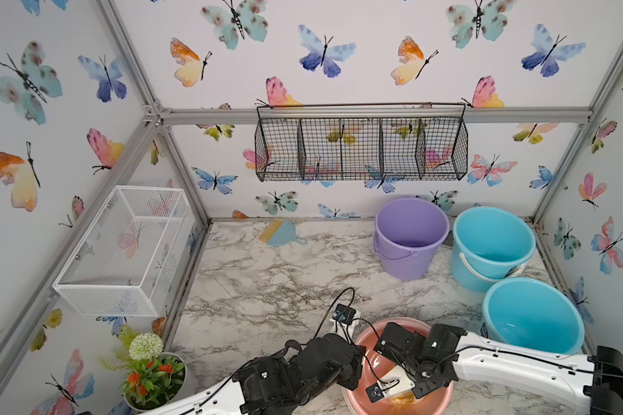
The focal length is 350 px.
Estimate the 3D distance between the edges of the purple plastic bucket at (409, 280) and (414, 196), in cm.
25.7
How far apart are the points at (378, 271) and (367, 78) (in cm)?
54.6
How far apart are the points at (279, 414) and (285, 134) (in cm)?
73.7
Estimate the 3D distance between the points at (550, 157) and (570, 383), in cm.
83.7
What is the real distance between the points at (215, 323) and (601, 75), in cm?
121.5
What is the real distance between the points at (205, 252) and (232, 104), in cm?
47.9
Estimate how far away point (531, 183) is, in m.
1.16
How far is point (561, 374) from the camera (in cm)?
45.9
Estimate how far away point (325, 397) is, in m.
0.85
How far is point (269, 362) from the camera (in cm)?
53.4
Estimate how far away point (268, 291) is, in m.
1.05
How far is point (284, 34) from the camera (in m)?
0.82
